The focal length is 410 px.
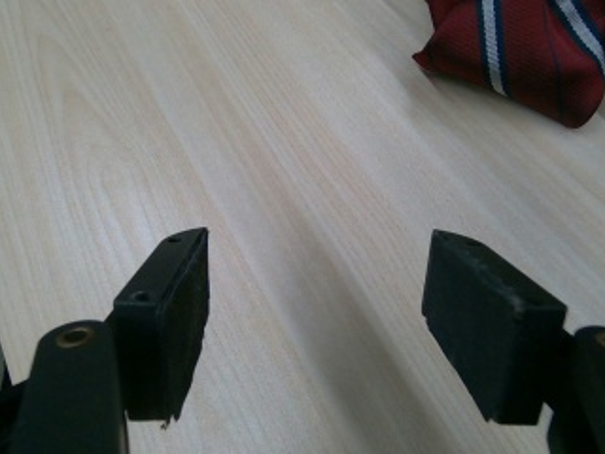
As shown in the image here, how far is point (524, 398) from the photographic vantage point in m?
0.072

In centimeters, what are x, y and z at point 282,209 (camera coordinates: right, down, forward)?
(-0.8, -0.7, 16.3)

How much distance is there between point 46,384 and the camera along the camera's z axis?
5.5cm

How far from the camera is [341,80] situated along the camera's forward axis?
17.6 centimetres

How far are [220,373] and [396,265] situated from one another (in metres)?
0.075

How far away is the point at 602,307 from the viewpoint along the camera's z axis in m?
0.140

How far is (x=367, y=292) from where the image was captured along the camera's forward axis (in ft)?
0.493

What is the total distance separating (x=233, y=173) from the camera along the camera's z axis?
17.1 centimetres

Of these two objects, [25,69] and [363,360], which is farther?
[25,69]

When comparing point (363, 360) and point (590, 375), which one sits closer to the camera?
point (590, 375)

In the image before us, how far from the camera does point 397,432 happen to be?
0.136 m

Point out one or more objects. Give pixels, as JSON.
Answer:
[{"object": "red striped bow tie", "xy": [528, 46]}]

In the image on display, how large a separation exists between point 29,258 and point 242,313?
0.328 feet

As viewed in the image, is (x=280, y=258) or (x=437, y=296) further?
(x=280, y=258)

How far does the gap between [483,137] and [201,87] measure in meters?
0.121

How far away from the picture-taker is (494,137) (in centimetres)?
16.1

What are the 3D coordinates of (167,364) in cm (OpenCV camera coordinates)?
(-2.3, 2.3, 6.9)

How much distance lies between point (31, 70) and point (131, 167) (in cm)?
8.7
